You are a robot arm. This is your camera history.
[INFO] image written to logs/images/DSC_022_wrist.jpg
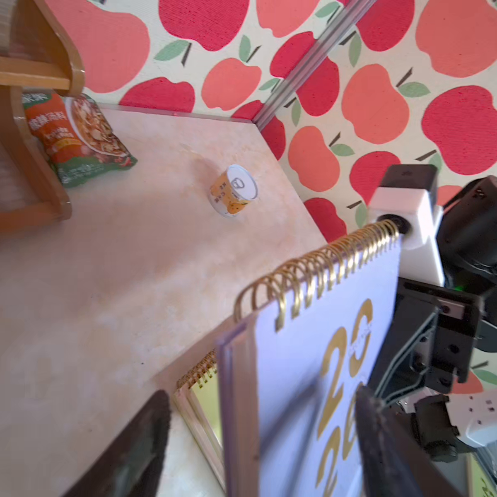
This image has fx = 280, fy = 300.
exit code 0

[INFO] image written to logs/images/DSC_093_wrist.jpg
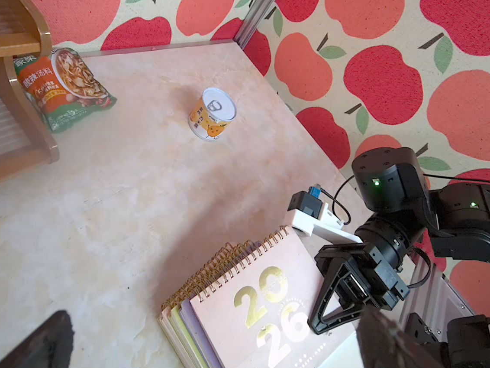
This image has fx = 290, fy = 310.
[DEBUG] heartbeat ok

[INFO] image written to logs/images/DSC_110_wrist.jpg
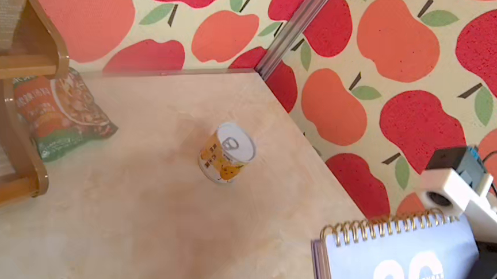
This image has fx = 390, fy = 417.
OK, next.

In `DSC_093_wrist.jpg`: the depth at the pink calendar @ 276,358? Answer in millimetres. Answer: 311
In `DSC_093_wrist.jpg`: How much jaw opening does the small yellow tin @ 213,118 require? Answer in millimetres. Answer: 66
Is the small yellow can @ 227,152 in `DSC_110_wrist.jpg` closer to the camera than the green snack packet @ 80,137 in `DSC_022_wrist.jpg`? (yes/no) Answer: No.
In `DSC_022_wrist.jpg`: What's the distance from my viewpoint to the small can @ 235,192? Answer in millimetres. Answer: 495
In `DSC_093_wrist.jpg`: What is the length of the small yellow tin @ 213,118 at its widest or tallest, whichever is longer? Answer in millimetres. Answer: 94
